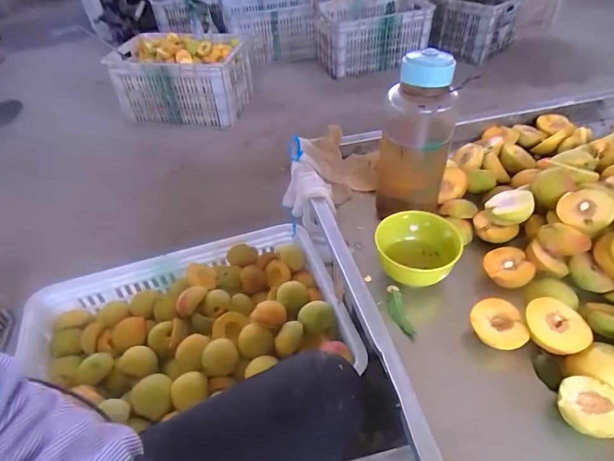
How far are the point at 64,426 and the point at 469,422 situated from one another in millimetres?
378

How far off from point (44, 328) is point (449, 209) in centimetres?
73.2

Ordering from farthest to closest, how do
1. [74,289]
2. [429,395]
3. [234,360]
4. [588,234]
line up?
[74,289], [234,360], [588,234], [429,395]

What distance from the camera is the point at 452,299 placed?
535 mm

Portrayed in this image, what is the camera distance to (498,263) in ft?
1.735

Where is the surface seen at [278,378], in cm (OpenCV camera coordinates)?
(-3.0, 15.8, 41.6)

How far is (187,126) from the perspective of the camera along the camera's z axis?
1.731 meters

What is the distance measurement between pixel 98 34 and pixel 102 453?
2.523 metres

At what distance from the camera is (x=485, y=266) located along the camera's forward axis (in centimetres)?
53.2

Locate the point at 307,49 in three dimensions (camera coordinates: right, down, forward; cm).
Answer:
(0.5, -99.7, 217.7)

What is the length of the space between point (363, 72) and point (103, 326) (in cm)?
176.3

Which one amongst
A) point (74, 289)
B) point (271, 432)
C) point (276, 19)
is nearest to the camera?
point (271, 432)

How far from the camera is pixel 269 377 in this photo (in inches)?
16.64

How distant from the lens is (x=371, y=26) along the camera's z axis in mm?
1784

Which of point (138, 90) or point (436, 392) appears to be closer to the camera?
point (436, 392)

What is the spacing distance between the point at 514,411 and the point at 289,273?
43.9cm

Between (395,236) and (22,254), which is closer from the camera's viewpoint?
(395,236)

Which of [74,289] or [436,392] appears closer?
[436,392]

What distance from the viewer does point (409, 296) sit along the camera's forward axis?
531 mm

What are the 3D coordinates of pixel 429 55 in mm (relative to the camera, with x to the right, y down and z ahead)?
(154, -220, 496)

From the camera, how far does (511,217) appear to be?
1.776ft

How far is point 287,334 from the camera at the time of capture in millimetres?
663

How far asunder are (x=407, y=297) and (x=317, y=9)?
2139mm
